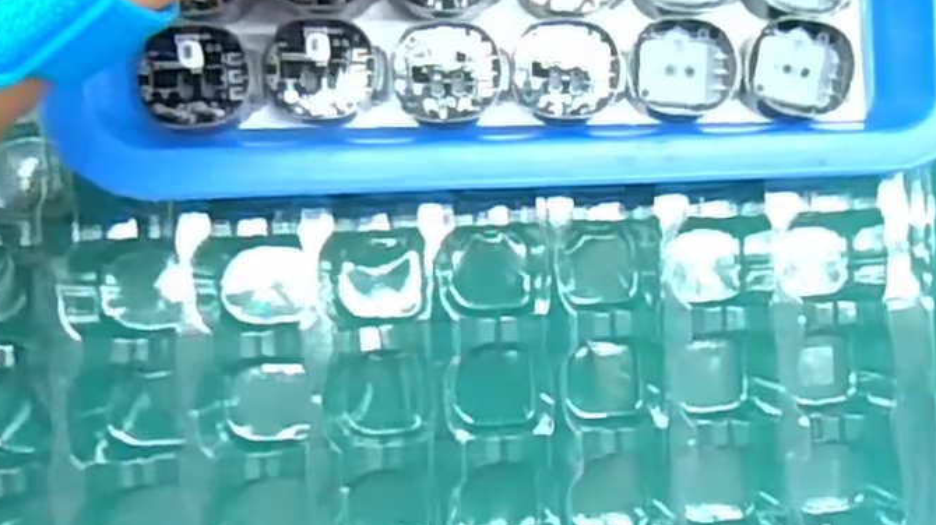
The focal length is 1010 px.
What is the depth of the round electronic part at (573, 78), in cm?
25.8
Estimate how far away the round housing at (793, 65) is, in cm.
26.4
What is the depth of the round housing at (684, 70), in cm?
25.9
